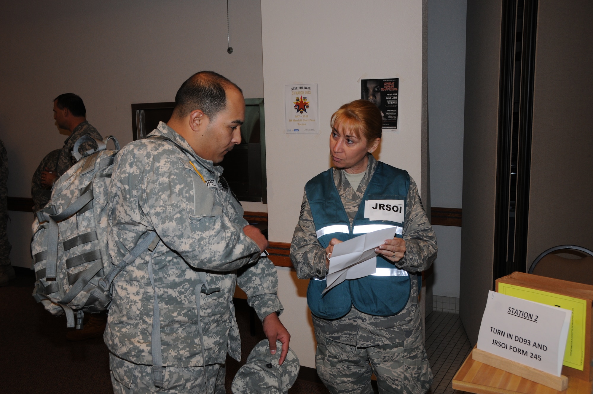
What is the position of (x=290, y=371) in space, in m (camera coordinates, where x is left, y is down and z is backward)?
(0.02, 0.63, -1.48)

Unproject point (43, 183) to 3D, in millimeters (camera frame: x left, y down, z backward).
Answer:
(2750, -147, -4406)

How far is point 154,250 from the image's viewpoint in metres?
1.35

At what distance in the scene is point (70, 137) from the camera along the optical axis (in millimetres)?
3877

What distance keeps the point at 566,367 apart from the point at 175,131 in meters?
1.52

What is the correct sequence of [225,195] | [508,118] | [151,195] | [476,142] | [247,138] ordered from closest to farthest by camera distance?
1. [151,195]
2. [225,195]
3. [508,118]
4. [476,142]
5. [247,138]

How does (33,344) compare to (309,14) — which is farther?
(33,344)

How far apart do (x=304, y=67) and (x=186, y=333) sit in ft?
6.12

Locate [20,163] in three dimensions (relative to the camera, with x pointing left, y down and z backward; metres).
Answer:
(3.67, -0.45, -5.38)

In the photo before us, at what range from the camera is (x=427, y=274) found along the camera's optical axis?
13.2 feet

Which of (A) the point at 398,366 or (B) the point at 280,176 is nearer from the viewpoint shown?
(A) the point at 398,366

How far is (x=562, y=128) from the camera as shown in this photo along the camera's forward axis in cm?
245

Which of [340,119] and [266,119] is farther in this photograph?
[266,119]

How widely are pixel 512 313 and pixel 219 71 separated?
3.56m

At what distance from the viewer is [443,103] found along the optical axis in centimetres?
389

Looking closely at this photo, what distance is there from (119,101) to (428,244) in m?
4.07

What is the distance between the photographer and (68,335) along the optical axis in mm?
3604

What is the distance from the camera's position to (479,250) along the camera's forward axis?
10.1ft

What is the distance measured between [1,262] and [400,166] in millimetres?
5202

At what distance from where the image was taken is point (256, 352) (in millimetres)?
1533

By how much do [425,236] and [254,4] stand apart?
3028mm

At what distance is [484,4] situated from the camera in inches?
116

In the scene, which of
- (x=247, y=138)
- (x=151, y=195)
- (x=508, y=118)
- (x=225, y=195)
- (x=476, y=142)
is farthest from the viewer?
(x=247, y=138)
